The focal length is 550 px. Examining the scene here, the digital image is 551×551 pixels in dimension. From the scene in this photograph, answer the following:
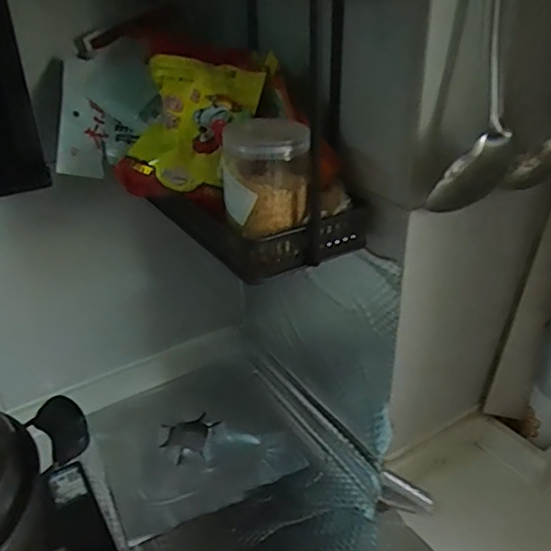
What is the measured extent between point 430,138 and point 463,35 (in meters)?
0.093

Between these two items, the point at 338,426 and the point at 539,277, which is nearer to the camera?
the point at 539,277

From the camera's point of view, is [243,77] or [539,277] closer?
[243,77]

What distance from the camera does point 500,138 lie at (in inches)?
19.54

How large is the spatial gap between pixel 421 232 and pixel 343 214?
86 millimetres

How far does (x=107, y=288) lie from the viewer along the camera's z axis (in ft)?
3.185

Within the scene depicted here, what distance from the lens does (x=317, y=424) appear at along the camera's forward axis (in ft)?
2.736

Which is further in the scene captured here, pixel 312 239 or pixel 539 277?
pixel 539 277

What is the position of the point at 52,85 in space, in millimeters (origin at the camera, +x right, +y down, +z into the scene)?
(-257, -218, 626)

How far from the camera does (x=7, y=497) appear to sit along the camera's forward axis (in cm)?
46.2

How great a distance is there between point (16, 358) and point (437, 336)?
2.392ft

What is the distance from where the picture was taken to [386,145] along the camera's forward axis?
55.6cm

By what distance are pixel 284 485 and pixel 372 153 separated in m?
0.479

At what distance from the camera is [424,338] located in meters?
0.676

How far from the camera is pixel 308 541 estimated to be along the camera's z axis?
70.1 centimetres

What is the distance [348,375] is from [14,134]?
0.513 metres

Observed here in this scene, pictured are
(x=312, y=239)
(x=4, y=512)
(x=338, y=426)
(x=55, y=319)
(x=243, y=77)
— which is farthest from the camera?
(x=55, y=319)

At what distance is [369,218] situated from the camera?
58.7 centimetres

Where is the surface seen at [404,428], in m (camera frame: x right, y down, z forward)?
(0.172, 0.204, 0.730)

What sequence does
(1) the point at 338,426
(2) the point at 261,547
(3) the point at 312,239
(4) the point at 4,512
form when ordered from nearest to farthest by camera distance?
(4) the point at 4,512
(3) the point at 312,239
(2) the point at 261,547
(1) the point at 338,426

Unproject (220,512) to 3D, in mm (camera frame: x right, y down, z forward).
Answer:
(-75, 322, 742)

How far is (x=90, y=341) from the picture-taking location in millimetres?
1039

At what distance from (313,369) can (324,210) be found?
14.06 inches
